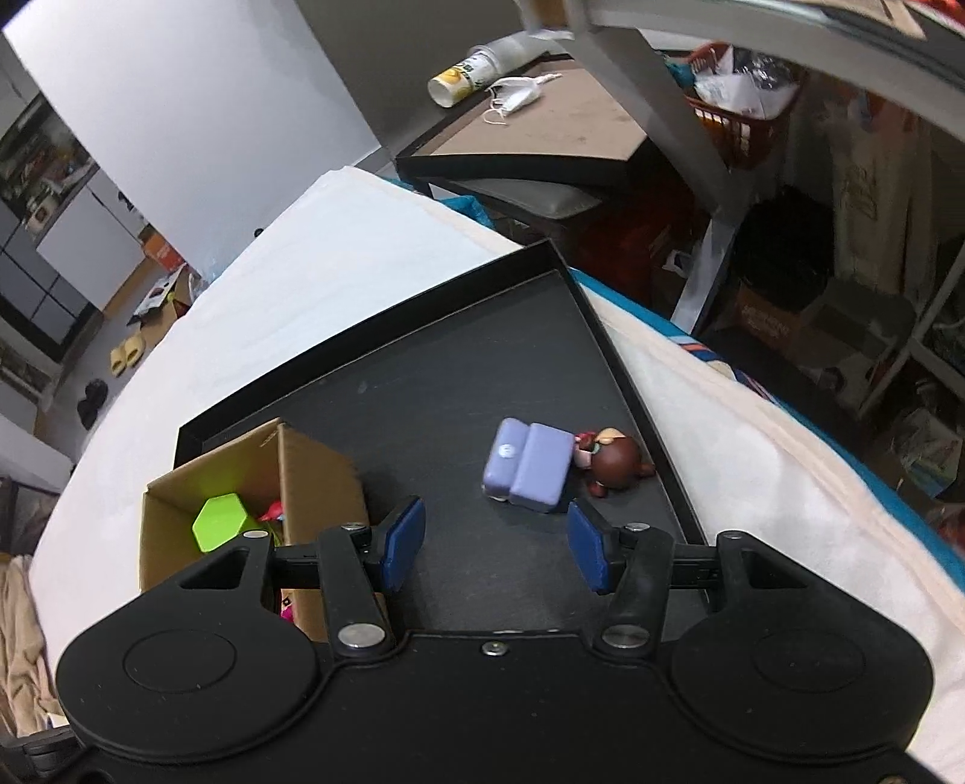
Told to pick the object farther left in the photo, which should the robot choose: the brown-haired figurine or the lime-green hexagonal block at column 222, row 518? the lime-green hexagonal block
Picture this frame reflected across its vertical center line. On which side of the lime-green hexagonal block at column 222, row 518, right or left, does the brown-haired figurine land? left
